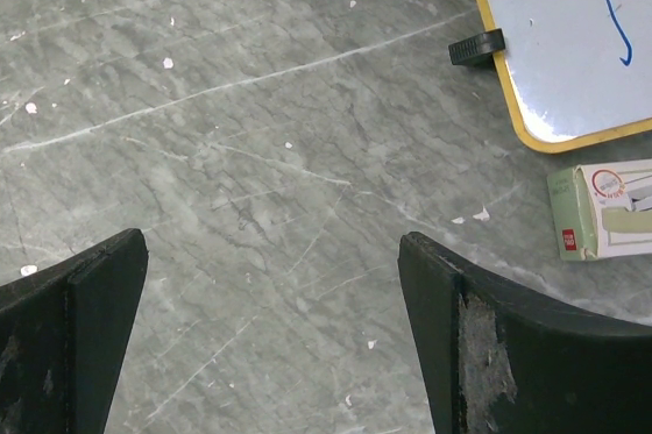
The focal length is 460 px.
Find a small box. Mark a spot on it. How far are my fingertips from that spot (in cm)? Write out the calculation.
Where the fingertips would meet: pixel (279, 235), depth ≈ 14.9 cm
Small box: pixel (602, 201), depth ≈ 25.3 cm
Forward = object depth - fingertip depth = 25.3 - 14.9 = 10.4 cm
Right of the fingertips ≈ 17.8 cm
Down from the fingertips ≈ -0.7 cm
Total distance = √(forward² + right² + down²) = √(10.4² + 17.8² + (-0.7)²) = 20.6 cm
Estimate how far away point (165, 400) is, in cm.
27.4
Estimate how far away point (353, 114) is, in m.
0.300
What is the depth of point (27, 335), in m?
0.079
